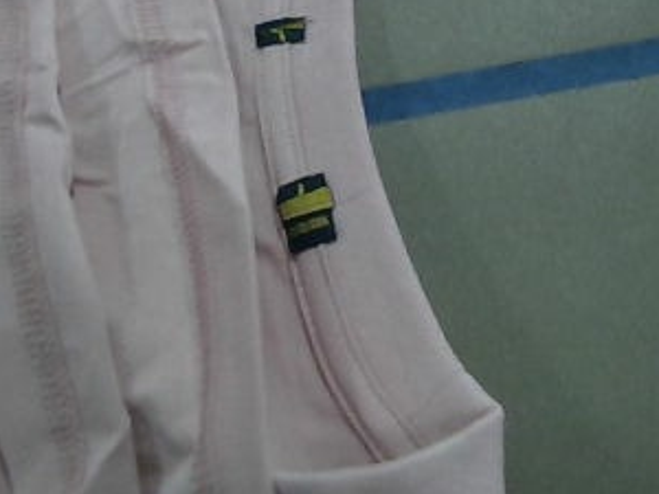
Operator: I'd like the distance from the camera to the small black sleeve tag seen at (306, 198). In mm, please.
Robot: 228
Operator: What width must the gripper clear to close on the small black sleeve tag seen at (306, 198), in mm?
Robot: 12
